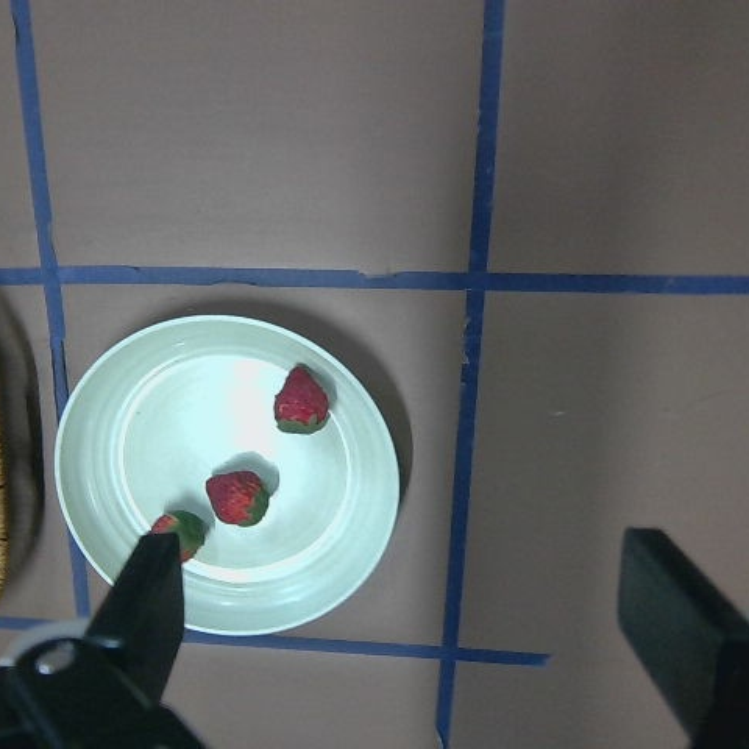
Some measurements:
end effector lateral offset to the plate at [169, 412] = 11.8 cm to the left
remaining stroke from the fingertips to the plate at [169, 412] = 25.3 cm
